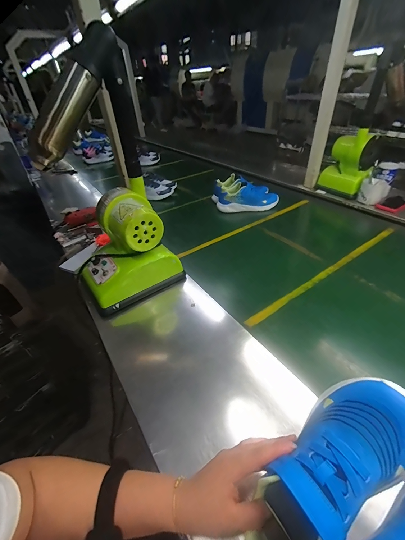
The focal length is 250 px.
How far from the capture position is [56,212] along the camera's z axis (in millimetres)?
1094

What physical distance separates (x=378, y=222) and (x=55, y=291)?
1.701 metres

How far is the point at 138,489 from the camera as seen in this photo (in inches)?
11.04

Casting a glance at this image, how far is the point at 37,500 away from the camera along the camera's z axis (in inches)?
10.47

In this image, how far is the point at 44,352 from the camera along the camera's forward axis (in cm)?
141.6

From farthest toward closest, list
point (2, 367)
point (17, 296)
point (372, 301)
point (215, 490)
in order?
1. point (17, 296)
2. point (2, 367)
3. point (372, 301)
4. point (215, 490)

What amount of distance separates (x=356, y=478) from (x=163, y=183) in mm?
1238

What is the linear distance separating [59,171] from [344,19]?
158.9 centimetres

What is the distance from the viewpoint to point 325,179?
106.0 centimetres

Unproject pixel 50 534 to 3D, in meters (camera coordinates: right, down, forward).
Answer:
(-0.156, 0.272, 0.253)

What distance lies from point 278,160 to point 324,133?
3.765 ft

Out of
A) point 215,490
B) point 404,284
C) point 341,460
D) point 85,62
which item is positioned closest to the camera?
point 341,460

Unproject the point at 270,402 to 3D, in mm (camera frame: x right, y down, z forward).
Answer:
(112, 219, 407)

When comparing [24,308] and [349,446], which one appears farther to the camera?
[24,308]

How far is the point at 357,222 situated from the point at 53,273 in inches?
65.11

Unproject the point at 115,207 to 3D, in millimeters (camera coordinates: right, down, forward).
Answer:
(-200, -144, 569)

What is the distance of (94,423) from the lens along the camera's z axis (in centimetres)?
102.9

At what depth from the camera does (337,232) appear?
1107 mm

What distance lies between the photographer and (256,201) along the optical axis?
3.410ft

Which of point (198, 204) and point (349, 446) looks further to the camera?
point (198, 204)

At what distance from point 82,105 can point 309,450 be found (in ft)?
2.175

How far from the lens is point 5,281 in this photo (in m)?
1.322

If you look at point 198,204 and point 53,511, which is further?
point 198,204
